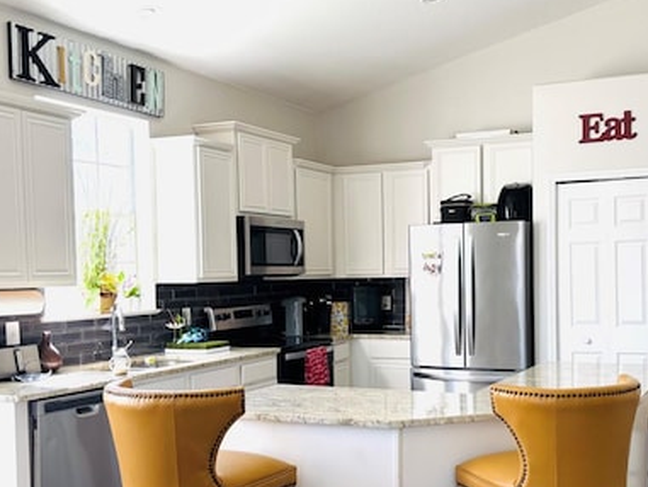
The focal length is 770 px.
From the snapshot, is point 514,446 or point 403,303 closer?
point 514,446

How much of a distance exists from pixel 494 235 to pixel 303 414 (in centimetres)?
293

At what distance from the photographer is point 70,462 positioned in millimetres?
3615

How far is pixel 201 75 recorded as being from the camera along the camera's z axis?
5580 millimetres

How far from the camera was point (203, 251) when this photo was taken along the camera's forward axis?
16.3ft

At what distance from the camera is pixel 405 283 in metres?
6.52

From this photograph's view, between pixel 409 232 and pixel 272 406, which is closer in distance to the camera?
pixel 272 406

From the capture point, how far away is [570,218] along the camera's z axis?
514 centimetres

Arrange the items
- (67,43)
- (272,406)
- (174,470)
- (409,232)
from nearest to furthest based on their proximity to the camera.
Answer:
(174,470) → (272,406) → (67,43) → (409,232)

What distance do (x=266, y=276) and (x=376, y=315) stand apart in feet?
4.09

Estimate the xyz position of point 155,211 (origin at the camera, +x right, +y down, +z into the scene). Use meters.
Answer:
(-1.07, -0.20, 5.11)

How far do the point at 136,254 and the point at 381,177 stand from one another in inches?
87.7

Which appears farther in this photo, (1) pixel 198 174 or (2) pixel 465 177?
(2) pixel 465 177

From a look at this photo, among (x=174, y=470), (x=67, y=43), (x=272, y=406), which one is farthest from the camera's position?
(x=67, y=43)

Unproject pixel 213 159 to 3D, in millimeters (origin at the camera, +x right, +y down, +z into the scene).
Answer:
(-698, -535, 5103)

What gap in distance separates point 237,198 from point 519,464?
332 cm

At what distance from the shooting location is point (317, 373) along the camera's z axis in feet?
18.2

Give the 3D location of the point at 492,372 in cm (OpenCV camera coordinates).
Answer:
(116, 89, 521)

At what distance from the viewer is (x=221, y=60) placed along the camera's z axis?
540 cm

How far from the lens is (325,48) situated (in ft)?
18.4

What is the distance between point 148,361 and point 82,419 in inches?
33.3

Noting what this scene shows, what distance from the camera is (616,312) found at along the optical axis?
4.97 m

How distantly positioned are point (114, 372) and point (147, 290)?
1088mm
